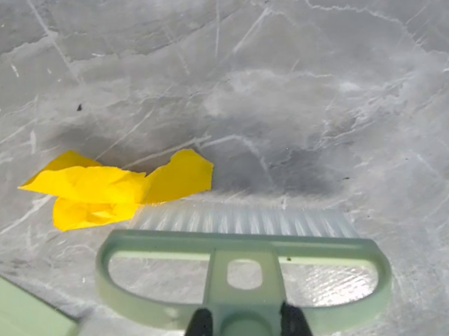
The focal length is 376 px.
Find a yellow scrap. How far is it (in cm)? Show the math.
Position in the image: (112, 189)
Edge pixels: (46, 194), (213, 169)
Apparent span = √((213 − 46)² + (194 − 169)²) = 169 px
Real span ≈ 8.6 cm
Depth = focal length × real span ÷ apparent span = 376 × 8.6 ÷ 169 = 19.1 cm
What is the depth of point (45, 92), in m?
0.201
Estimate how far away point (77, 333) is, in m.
0.200
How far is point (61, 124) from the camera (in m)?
0.201
